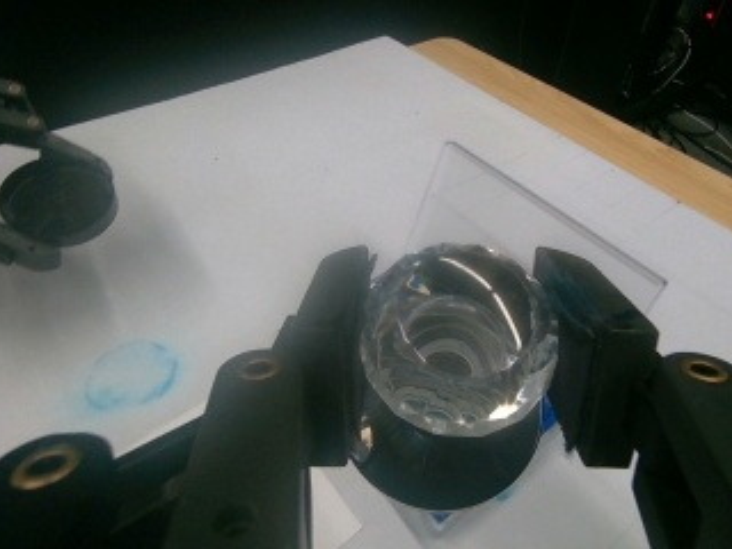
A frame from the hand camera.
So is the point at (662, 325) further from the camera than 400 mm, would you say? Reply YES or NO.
NO
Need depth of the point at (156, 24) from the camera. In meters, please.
Along the camera's viewing axis, the point at (156, 24) is 0.608 m out.
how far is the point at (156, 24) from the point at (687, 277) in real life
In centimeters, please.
As the crow flies, the point at (687, 277) to the point at (156, 24) is 62.2 cm.
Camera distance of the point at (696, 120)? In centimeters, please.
The point at (696, 120) lies at roughly 170.9 cm from the camera.
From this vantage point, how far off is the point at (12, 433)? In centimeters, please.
The range from the camera to the point at (12, 433) is 26.9 cm.
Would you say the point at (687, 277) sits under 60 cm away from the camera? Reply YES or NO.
YES
